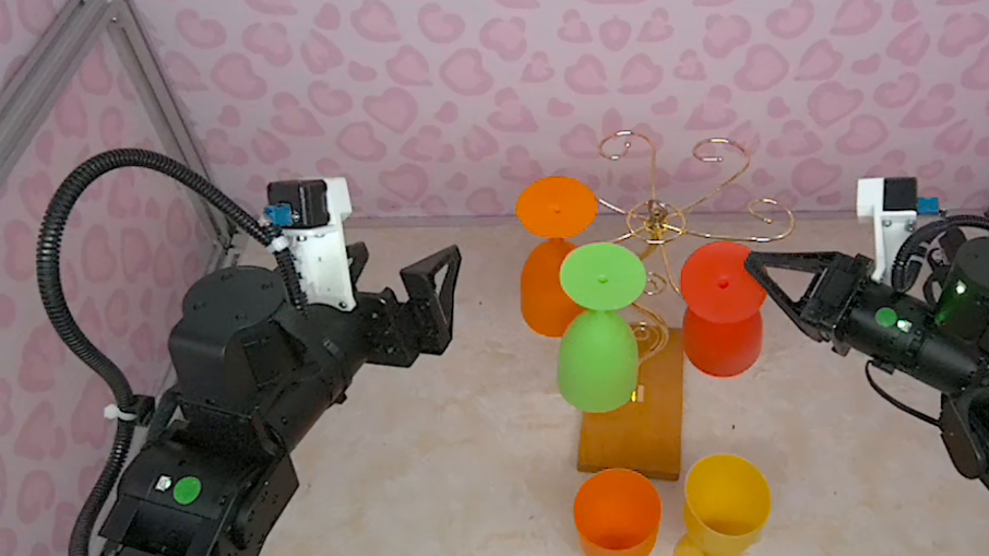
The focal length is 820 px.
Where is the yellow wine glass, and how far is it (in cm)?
(726, 505), 83.5 cm
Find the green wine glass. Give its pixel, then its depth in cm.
(600, 350), 76.2 cm
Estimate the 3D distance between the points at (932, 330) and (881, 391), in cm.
6.3
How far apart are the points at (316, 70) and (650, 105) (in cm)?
44.5
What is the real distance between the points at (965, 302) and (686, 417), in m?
0.50
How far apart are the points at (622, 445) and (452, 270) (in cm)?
42.9
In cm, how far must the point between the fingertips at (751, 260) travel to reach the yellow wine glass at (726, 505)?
27.8
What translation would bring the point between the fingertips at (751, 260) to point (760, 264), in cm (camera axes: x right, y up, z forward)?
0.6, -0.4, -0.8
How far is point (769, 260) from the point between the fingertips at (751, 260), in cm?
1.7
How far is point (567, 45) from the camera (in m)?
1.05
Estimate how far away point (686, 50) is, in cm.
105.0
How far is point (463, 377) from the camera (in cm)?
105.6
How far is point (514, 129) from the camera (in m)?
1.14
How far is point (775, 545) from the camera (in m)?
0.91
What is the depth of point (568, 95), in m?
1.10
